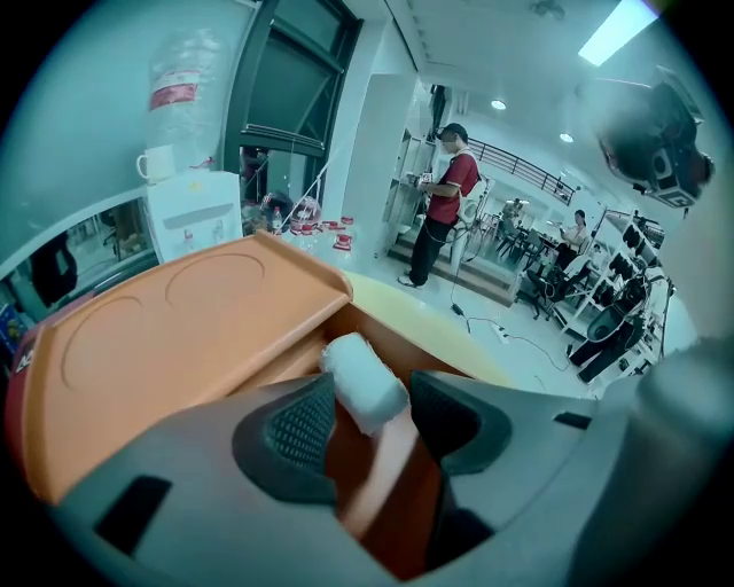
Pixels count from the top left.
sensor-to-point (404, 242) distance ... 2.36 meters
point (462, 147) z-depth ... 1.07 meters
depth at point (507, 157) ... 5.04 meters
closer one (point (408, 259), point (335, 197)) ... point (335, 197)
Euclidean distance point (507, 157) to point (423, 258) ... 8.34 meters
point (404, 242)–point (408, 259) distance ... 0.36 meters
3D distance between point (302, 210) and point (335, 197) ... 0.40 meters
